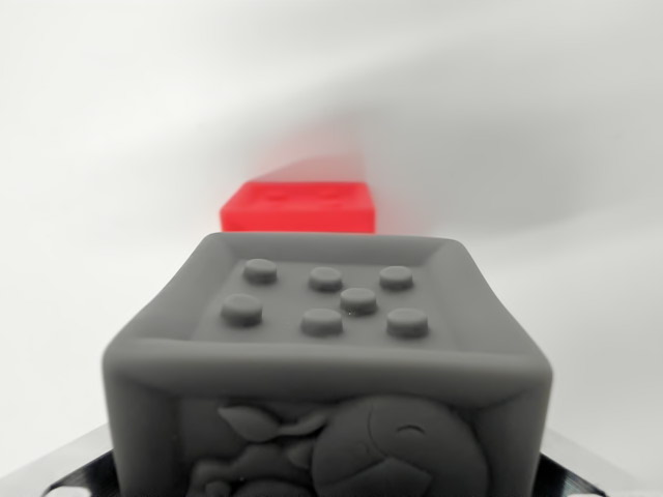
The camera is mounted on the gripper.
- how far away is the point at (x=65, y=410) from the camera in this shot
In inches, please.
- Approx. 10 in
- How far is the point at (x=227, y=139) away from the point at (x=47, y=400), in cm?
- Approx. 16 cm
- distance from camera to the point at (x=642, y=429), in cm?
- Approx. 26 cm
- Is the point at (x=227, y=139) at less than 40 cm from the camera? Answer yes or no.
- Yes
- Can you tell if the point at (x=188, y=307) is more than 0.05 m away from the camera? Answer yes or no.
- Yes
